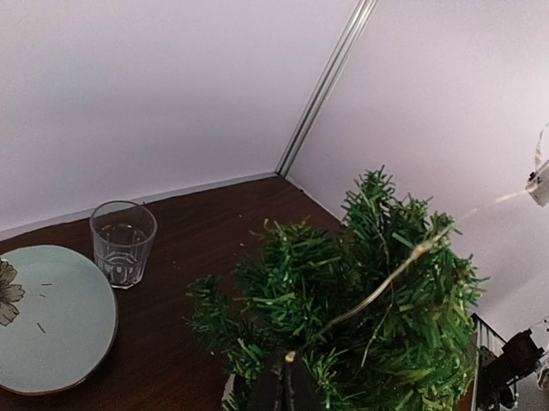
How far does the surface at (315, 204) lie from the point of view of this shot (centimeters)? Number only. 76.6
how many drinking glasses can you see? just one
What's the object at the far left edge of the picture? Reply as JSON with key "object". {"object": "plate"}
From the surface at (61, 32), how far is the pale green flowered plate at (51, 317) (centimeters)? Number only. 33.7
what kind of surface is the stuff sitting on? It's a dark brown, wood-look tabletop with plain pale walls behind it.
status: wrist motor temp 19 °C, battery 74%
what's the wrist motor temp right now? 19 °C
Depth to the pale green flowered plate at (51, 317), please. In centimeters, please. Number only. 24.1
